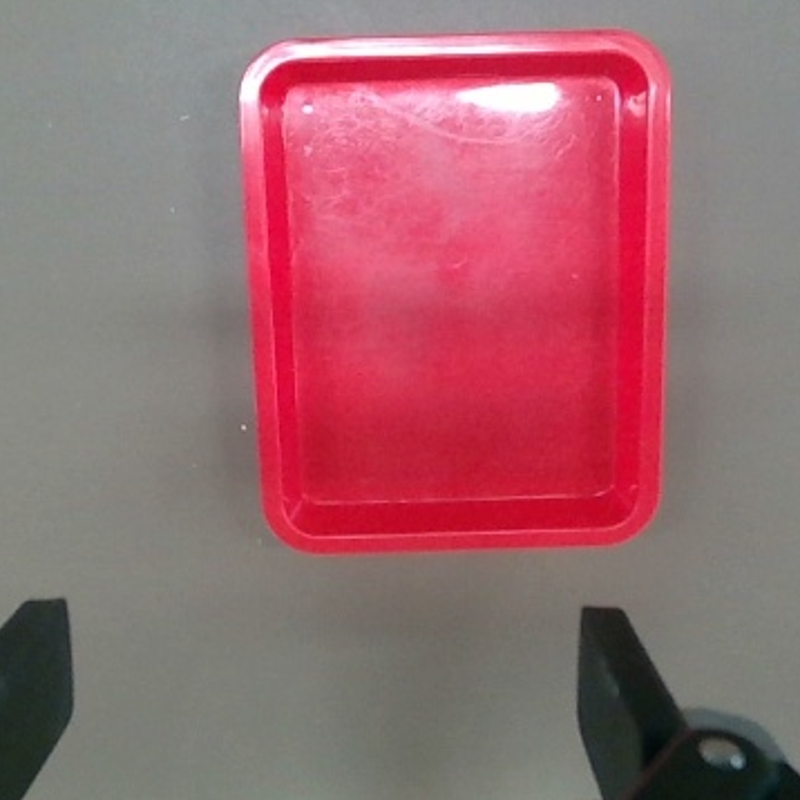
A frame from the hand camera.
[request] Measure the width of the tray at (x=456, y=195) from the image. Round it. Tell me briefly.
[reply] I'd put it at 26 cm.
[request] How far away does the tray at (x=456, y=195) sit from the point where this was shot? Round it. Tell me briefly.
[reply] The depth is 57 cm.
